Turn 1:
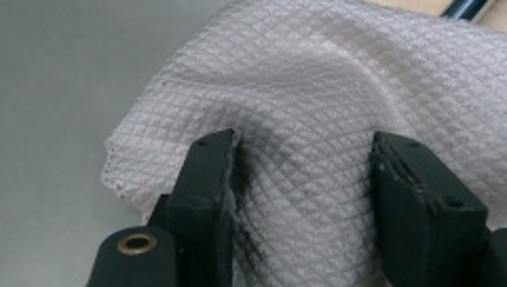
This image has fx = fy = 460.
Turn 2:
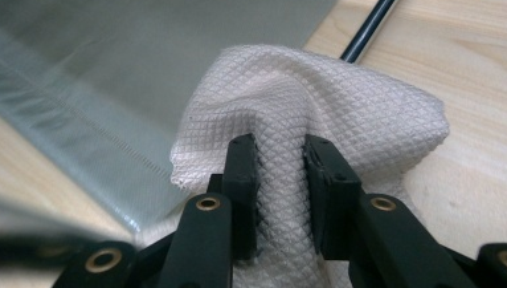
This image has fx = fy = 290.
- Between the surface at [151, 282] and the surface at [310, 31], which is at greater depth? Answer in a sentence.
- Of the surface at [151, 282] and the surface at [310, 31], the one farther from the camera is the surface at [310, 31].
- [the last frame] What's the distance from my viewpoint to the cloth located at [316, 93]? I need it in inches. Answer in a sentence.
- The distance between the lens and the cloth located at [316, 93] is 4.2 inches.
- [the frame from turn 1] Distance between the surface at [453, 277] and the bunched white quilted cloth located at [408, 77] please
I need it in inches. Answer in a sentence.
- The estimated distance from the bunched white quilted cloth located at [408, 77] to the surface at [453, 277] is 1.9 inches.
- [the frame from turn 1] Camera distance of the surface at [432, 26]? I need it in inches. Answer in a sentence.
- From where the picture was taken, the surface at [432, 26] is about 4.0 inches away.
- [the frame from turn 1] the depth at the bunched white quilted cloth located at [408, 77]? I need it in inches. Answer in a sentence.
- The bunched white quilted cloth located at [408, 77] sits 4.0 inches from the camera.
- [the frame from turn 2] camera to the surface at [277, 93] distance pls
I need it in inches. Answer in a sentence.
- The photo places the surface at [277, 93] at a depth of 4.0 inches.
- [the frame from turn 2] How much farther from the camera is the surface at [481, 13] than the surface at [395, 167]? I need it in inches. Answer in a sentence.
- How much farther the surface at [481, 13] is than the surface at [395, 167] from the camera: 2.3 inches.
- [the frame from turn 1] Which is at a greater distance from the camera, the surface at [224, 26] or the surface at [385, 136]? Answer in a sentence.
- Of the surface at [224, 26] and the surface at [385, 136], the camera is farther from the surface at [224, 26].
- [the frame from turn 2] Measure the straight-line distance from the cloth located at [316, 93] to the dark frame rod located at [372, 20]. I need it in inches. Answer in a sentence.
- In the real scene, the cloth located at [316, 93] and the dark frame rod located at [372, 20] are separated by 3.5 inches, point to point.
